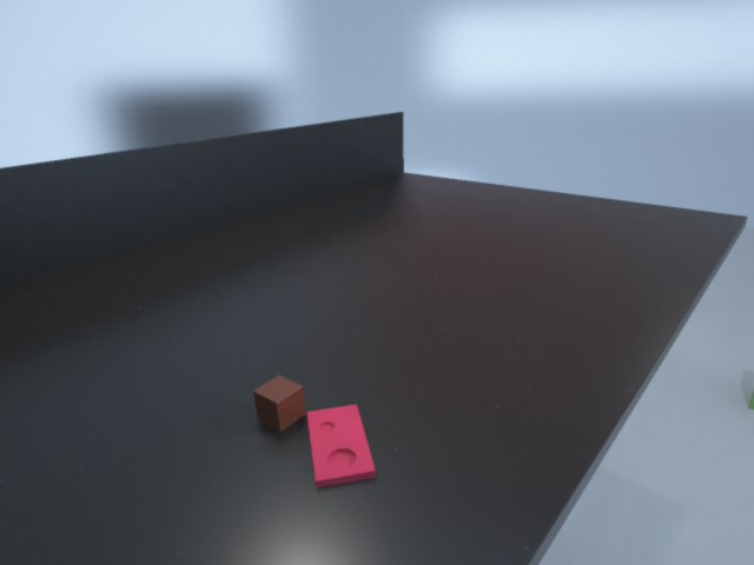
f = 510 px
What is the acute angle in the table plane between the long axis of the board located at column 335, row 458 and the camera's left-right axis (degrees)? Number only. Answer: 78
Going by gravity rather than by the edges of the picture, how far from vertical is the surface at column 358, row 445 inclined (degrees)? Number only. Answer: 89
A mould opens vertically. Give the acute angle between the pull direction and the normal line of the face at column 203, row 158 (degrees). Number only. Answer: 90
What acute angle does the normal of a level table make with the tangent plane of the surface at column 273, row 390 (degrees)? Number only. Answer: 90
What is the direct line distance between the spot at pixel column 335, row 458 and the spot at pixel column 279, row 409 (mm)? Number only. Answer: 90
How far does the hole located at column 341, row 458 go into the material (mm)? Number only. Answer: 5
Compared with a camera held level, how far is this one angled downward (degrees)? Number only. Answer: 23
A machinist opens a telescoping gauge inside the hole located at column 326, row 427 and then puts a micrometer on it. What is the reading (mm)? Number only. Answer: 18
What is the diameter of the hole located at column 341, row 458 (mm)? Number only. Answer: 31
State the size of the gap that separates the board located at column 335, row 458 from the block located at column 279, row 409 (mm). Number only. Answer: 7
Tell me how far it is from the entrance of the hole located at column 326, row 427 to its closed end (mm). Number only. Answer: 3
